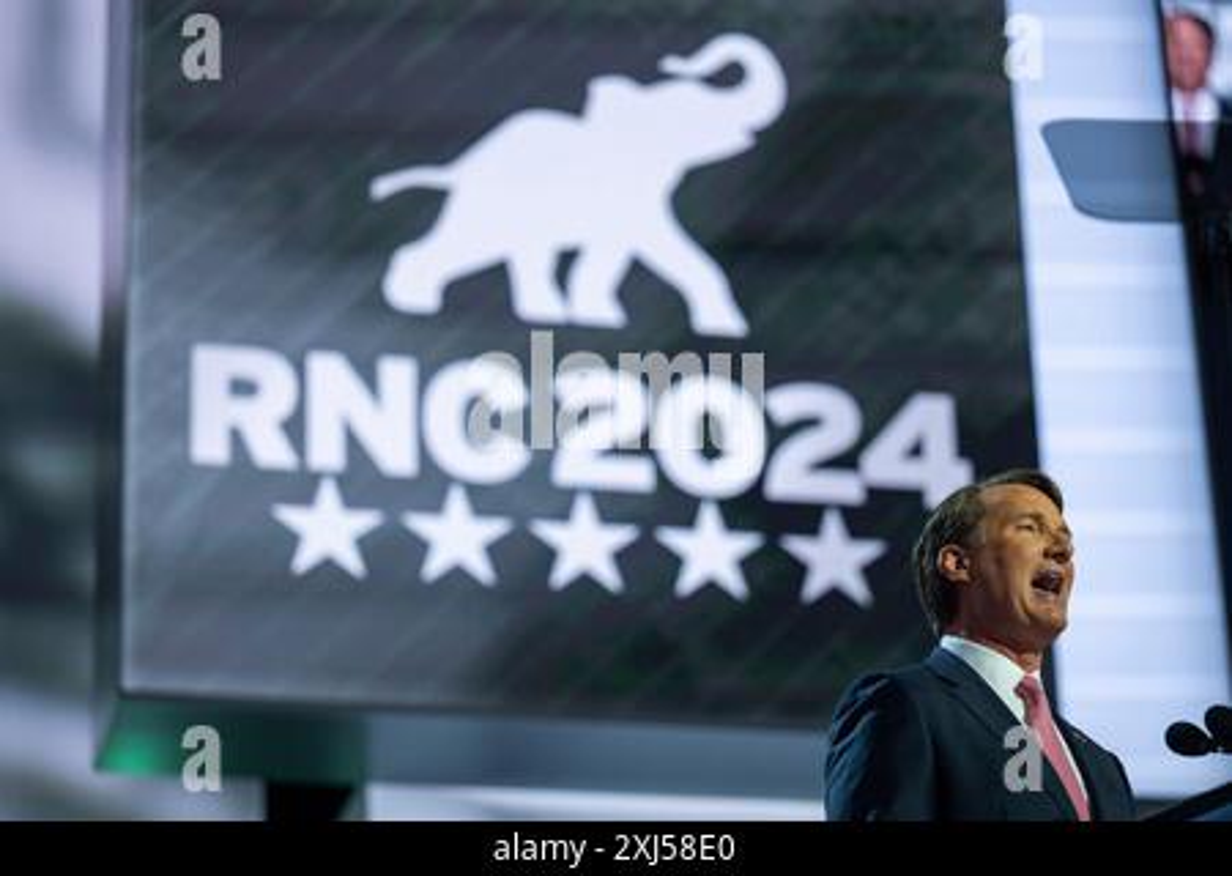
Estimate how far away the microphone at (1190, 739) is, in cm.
608.6
